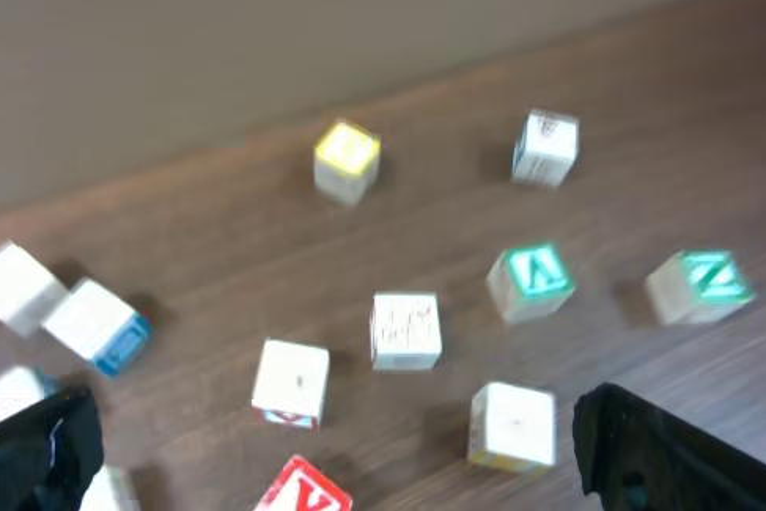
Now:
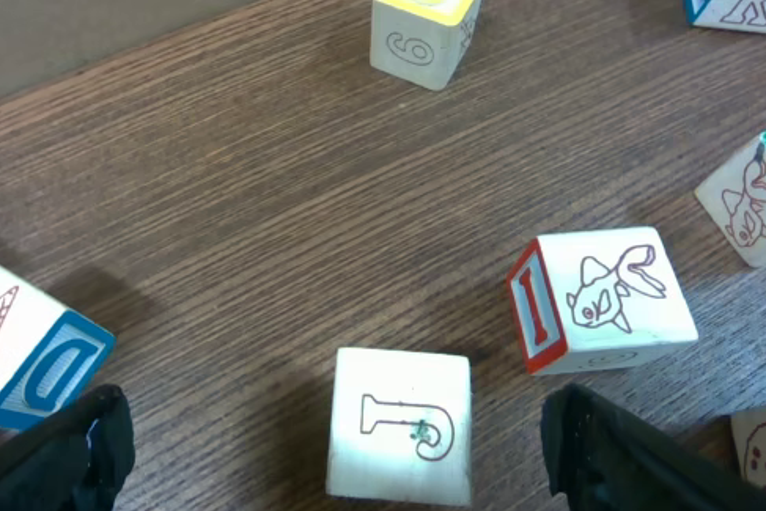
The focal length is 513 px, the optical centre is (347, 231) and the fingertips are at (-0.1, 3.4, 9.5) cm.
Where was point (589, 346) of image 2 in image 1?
[386, 351]
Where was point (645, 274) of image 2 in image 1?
[423, 318]
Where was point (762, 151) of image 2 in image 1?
[503, 260]
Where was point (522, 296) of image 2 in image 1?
[371, 326]
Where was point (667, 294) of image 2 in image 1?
[431, 329]
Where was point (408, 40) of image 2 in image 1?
[334, 176]
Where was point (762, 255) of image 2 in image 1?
[507, 315]
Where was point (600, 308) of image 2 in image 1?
[396, 334]
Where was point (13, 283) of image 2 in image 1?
[109, 295]
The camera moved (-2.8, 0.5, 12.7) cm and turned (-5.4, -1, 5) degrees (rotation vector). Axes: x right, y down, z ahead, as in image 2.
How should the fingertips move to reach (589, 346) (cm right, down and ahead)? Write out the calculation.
Same point in image 1: (386, 351)
Lens distortion: small
With the camera's turn undone = (386, 351) rotated by (5.4, 1, -5) degrees = (402, 297)
Parallax in x = 402 - 589 = -187 px
Pixels from centre = 402 - 347 = 55 px
Depth = (focal length * move right - pixels from centre * move ahead) / parallax = (513 * (-2.8) - 55 * 12.7) / (-187) = (-1436.4 - 698.5) / (-187) = -2134.9 / (-187) = 11.4 cm
Right of the camera = (x - centre x) * depth / focal length = (589 - 347) * 11.4 / 513 = 5.4 cm
Down from the camera = (y - centre y) * depth / focal length = (346 - 231) * 11.4 / 513 = 2.6 cm
From the fingertips = (right, down, depth) - fingertips = (5.4, 2.6, 11.4) - (-0.1, 3.4, 9.5) = (5.5, -0.8, 1.9) cm
If I closed now, would that point be between the fingertips? no
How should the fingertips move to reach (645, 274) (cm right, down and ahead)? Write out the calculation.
Same point in image 1: (423, 318)
Lens distortion: small
With the camera's turn undone = (423, 318) rotated by (5.4, 1, -5) degrees = (436, 262)
Parallax in x = 436 - 645 = -209 px
Pixels from centre = 436 - 347 = 89 px
Depth = (focal length * move right - pixels from centre * move ahead) / parallax = (513 * (-2.8) - 89 * 12.7) / (-209) = (-1436.4 - 1130.3) / (-209) = -2566.7 / (-209) = 12.3 cm
Right of the camera = (x - centre x) * depth / focal length = (645 - 347) * 12.3 / 513 = 7.1 cm
Down from the camera = (y - centre y) * depth / focal length = (274 - 231) * 12.3 / 513 = 1.0 cm
From the fingertips = (right, down, depth) - fingertips = (7.1, 1.0, 12.3) - (-0.1, 3.4, 9.5) = (7.2, -2.4, 2.8) cm
If I closed now, would that point be between the fingertips? no
